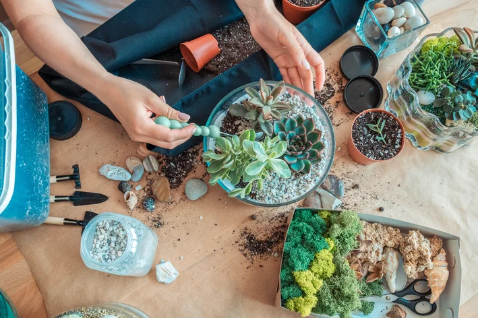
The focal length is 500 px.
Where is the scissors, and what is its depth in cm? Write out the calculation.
Position in the image: (410, 302)
Opposite edges: (366, 298), (435, 304)
Apparent size = √((435 - 366)² + (304 - 298)²) = 69 px
Actual size ≈ 10.7 cm
Depth = focal length × actual size / apparent size = 500 × 10.7 / 69 = 77.5 cm
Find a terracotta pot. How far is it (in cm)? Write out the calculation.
Position in the image: (359, 154)
Opposite edges: (352, 157), (398, 119)
Apparent size = √((398 - 352)² + (157 - 119)²) = 60 px
Actual size ≈ 9.6 cm
Depth = focal length × actual size / apparent size = 500 × 9.6 / 60 = 80.0 cm
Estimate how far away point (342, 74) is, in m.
0.85
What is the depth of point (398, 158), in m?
0.83
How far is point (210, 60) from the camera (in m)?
0.85
